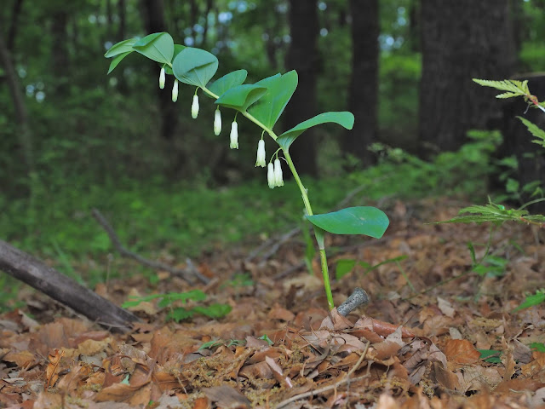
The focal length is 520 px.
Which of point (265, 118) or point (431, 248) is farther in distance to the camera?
point (431, 248)

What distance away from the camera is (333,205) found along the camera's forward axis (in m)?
5.75

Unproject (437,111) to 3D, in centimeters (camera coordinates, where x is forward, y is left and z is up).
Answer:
(523, -167, 94)

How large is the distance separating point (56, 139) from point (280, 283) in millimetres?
7086

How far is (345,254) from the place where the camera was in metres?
3.68

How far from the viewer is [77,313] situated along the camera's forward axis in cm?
232

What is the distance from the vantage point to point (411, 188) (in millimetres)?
4910

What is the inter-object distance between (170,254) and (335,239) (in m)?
1.94

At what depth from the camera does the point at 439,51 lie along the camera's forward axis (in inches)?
203

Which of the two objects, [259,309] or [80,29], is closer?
[259,309]

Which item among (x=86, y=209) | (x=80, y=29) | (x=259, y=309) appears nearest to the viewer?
(x=259, y=309)

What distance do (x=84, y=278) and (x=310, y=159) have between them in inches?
221

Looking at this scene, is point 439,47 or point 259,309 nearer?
point 259,309

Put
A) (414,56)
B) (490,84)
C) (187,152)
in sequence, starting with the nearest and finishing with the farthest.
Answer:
(490,84) < (187,152) < (414,56)

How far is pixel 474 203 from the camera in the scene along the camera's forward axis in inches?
165

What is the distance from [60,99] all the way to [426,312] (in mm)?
9893

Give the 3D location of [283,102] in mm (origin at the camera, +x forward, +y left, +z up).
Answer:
(1726, -38, 340)

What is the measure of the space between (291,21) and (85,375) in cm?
809

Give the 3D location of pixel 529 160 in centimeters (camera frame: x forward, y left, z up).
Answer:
(334, -166, 28)

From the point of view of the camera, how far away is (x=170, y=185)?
30.9 feet

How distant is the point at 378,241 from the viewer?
147 inches

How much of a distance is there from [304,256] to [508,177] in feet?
5.17

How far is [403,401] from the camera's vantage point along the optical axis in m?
1.33
